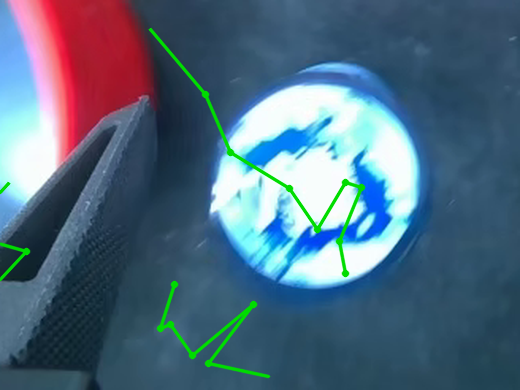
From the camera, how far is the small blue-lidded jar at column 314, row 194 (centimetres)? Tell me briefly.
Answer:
That's 10.2 cm.
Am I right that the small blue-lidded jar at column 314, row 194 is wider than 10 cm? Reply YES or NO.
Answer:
NO
